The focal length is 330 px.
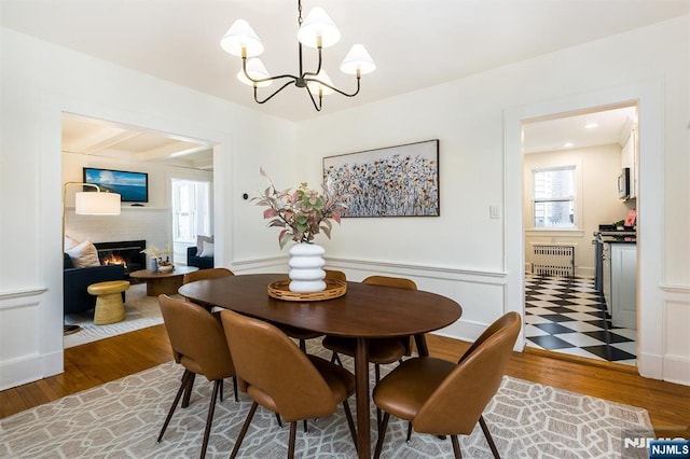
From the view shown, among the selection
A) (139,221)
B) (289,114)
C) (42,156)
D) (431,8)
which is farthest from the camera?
(139,221)

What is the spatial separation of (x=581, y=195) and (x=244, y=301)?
21.9ft

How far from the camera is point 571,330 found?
337cm

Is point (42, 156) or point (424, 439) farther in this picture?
point (42, 156)

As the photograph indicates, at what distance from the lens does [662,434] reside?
1.73 metres

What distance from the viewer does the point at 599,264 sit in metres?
4.76

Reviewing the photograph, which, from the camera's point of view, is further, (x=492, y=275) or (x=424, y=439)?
(x=492, y=275)

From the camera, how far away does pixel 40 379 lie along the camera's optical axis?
2.43m

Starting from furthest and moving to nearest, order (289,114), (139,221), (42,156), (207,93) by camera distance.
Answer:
(139,221) → (289,114) → (207,93) → (42,156)

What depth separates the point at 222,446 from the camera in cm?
170

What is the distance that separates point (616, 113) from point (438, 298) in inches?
165

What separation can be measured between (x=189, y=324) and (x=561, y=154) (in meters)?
7.10

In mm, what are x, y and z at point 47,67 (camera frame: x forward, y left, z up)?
(2449, 2218, 1212)

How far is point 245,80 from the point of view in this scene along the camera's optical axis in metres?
1.98

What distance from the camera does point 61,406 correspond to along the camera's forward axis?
2.08m

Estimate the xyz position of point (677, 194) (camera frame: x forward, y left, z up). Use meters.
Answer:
(2.26, -2.29, 0.24)

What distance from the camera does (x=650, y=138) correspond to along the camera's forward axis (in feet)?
7.61

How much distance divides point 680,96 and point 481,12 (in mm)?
1515

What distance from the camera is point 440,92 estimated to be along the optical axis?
325 centimetres

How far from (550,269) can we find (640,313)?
14.5 ft

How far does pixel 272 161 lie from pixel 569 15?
10.4 feet

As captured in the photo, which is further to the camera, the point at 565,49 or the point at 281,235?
the point at 565,49

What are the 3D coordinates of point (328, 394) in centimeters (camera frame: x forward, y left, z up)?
(131, 7, -66)
